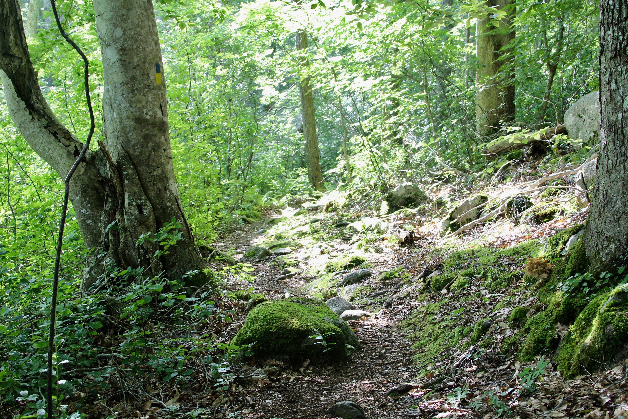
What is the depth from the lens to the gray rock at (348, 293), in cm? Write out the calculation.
Opposite edges: (357, 284), (347, 301)
Actual size across the view ≈ 28.5 cm
Size in the image = √((357 − 347)² + (301 − 284)²) = 20 px
Focal length ≈ 380 px
Depth = focal length × actual size / size in the image = 380 × 28.5 / 20 = 541.5 cm
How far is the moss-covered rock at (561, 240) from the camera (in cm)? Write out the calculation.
Opposite edges: (576, 224), (546, 258)
Actual size across the view ≈ 37.9 cm
Size in the image = √((576 − 546)² + (258 − 224)²) = 45 px
Depth = focal length × actual size / size in the image = 380 × 37.9 / 45 = 320.0 cm
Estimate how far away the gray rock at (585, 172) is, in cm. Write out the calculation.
Opposite edges: (595, 158), (580, 187)
Actual size across the view ≈ 38.0 cm
Size in the image = √((595 − 580)² + (187 − 158)²) = 33 px
Depth = focal length × actual size / size in the image = 380 × 38.0 / 33 = 437.6 cm
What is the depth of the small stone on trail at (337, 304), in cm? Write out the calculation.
Opposite edges: (325, 301), (353, 308)
Actual size across the view ≈ 36.7 cm
Size in the image = √((353 − 325)² + (308 − 301)²) = 29 px
Depth = focal length × actual size / size in the image = 380 × 36.7 / 29 = 480.9 cm
